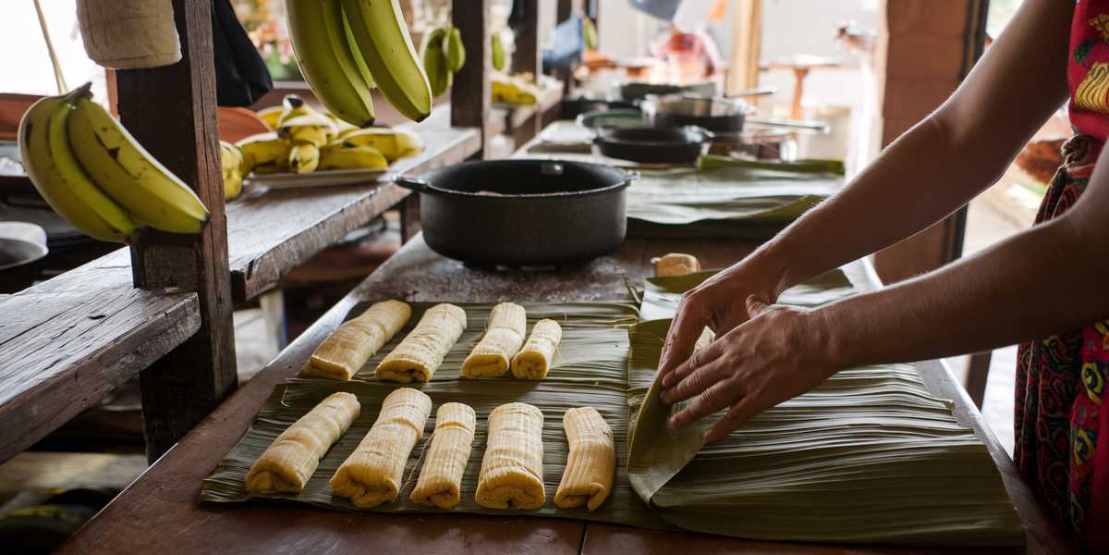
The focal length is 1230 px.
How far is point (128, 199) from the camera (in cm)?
120.9
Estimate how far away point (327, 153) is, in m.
2.11
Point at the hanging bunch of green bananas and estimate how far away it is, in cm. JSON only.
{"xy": [101, 172], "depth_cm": 119.8}
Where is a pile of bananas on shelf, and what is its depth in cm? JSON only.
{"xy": [314, 143], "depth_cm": 208.6}
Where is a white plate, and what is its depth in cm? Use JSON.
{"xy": [318, 178], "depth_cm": 204.3}
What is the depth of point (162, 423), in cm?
150.9
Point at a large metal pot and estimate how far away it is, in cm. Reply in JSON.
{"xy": [523, 211], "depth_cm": 176.6}
